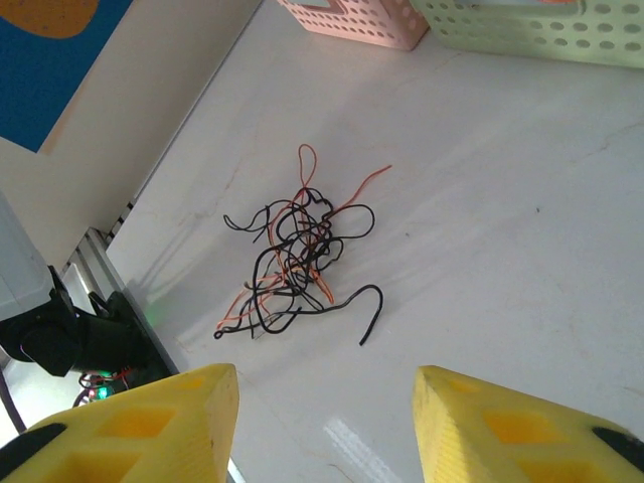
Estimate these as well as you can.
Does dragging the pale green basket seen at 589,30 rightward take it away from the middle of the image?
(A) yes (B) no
A
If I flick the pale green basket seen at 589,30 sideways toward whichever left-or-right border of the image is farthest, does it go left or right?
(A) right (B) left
B
